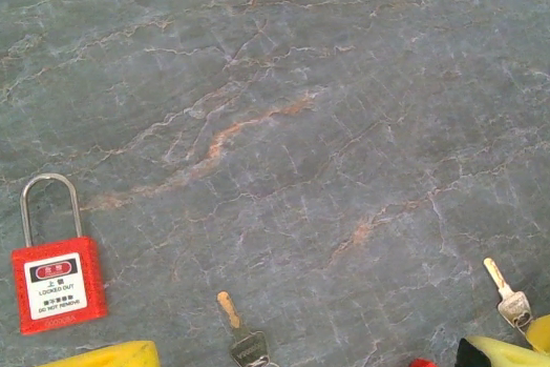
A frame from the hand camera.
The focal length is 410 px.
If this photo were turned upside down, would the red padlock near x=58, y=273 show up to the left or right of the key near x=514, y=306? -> right
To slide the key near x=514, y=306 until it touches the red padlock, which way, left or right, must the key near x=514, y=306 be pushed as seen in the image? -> left
